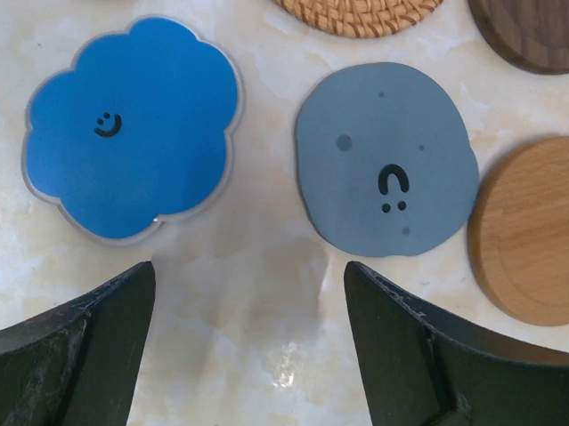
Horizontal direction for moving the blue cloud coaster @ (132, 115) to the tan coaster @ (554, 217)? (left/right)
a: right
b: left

a

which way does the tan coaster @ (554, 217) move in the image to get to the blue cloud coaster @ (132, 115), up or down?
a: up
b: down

a

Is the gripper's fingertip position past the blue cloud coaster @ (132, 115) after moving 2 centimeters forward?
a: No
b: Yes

a

